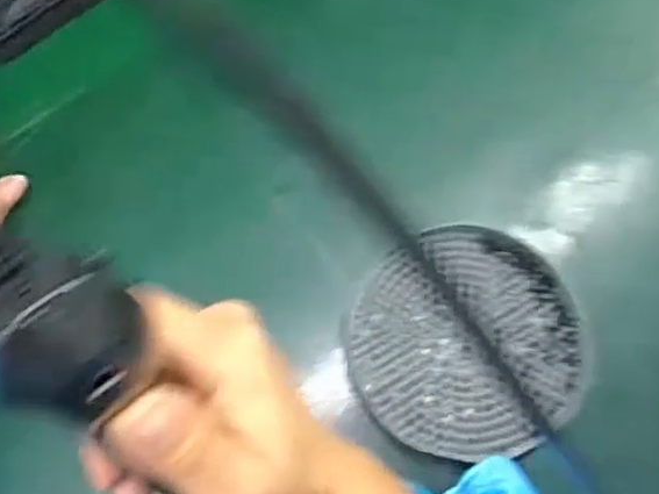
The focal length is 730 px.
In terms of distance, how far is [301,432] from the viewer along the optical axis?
24.0 cm

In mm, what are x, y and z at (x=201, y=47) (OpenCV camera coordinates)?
(-80, -125, 450)

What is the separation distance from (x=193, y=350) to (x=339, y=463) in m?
0.072

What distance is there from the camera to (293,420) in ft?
0.780

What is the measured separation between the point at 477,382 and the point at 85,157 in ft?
0.860

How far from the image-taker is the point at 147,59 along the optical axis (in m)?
0.441

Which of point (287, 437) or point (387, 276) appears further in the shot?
point (387, 276)

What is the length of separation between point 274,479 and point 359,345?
147 mm

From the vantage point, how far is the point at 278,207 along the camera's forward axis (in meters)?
0.481

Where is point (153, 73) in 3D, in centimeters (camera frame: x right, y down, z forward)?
(-10.9, -10.7, 44.4)

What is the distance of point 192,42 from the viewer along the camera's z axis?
1.467ft

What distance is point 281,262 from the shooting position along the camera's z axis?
18.95 inches

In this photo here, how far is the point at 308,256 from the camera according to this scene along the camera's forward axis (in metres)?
0.484

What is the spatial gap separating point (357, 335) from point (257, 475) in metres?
0.154

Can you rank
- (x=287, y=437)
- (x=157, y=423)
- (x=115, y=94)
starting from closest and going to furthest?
(x=157, y=423) < (x=287, y=437) < (x=115, y=94)

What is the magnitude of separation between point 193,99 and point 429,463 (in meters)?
0.260

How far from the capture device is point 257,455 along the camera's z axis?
21.9 centimetres

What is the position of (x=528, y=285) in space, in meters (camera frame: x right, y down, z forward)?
(0.100, 0.019, 0.373)

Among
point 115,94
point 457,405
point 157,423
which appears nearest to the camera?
point 157,423

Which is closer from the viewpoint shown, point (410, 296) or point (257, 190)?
point (410, 296)

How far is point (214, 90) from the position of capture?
1.507 feet

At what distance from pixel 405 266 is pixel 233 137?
0.525ft

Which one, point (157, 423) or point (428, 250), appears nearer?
point (157, 423)
